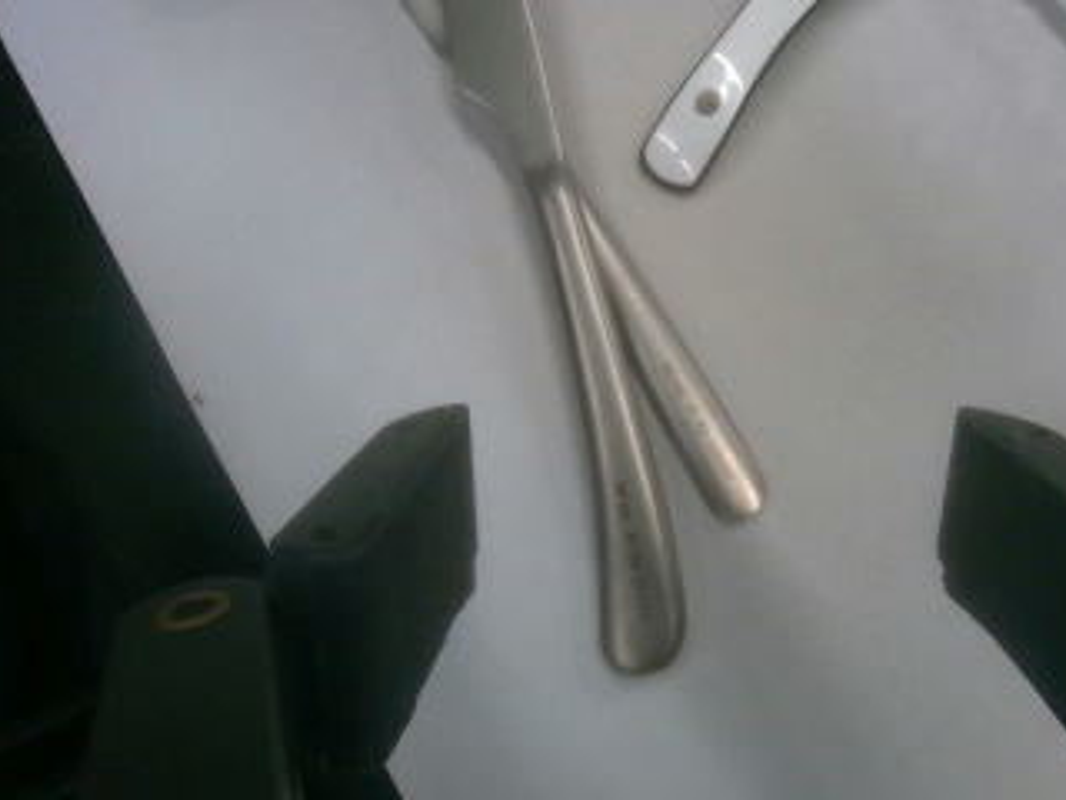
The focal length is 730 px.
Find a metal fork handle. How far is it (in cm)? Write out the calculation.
Position in the image: (641, 575)
Endpoints: (577, 201), (651, 669)
Span in the image = sqrt((651 - 577)^2 + (669 - 201)^2) = 474 px
Real span: about 10.5 cm
Distance = focal length * real span / span in the image = 730 * 10.5 / 474 = 16.2 cm
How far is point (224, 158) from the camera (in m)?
0.178
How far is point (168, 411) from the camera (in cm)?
18.1
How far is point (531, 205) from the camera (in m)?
0.177
